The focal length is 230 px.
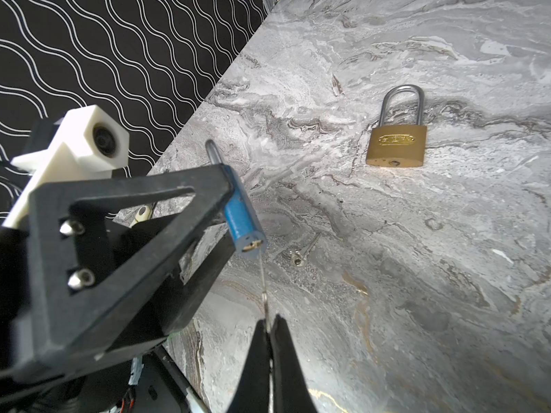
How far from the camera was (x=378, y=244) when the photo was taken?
23.4 cm

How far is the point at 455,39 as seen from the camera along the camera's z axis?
310 mm

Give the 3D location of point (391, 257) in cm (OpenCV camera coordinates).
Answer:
(11.0, 4.6, 22.4)

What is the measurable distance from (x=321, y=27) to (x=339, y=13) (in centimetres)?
4.0

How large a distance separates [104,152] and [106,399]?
0.799ft

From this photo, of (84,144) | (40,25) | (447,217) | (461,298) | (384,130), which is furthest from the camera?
(40,25)

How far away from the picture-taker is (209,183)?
9.9 centimetres

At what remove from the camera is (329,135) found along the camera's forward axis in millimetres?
320

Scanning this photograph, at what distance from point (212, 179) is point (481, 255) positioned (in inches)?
9.02

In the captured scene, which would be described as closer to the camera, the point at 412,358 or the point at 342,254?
the point at 412,358

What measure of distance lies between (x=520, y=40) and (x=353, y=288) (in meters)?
0.335

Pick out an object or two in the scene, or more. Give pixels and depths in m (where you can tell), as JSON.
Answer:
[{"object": "thin key", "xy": [263, 286]}, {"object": "brass padlock", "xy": [396, 143], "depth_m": 0.258}, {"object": "blue padlock", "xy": [240, 218], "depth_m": 0.099}]

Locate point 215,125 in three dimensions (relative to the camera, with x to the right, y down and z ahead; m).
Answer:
(-0.118, -0.148, 0.441)

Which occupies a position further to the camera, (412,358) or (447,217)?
(447,217)

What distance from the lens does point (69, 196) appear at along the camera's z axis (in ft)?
0.302

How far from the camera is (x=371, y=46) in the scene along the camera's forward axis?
0.368 meters

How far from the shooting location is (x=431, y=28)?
336 mm

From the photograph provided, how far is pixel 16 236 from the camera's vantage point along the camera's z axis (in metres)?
0.092
